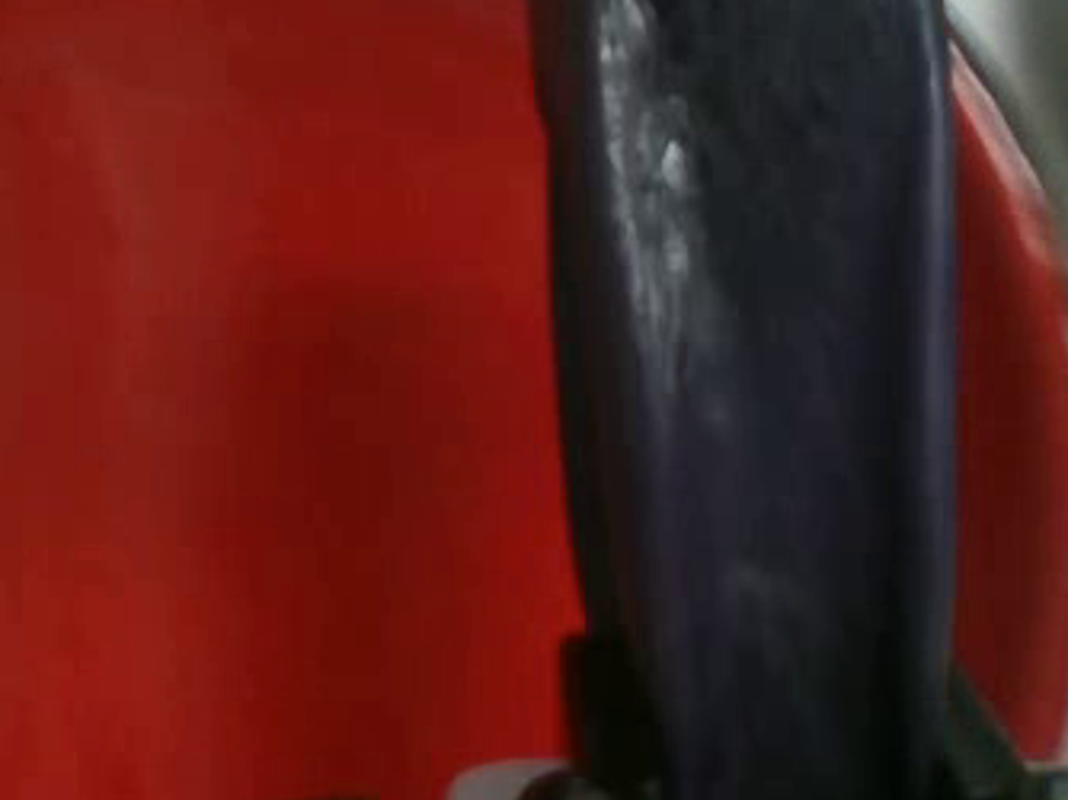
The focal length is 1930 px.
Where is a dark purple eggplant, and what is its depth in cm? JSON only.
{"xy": [740, 56], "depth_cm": 14.4}
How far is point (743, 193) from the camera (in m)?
0.146
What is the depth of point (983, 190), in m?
0.285
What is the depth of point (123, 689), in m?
0.296
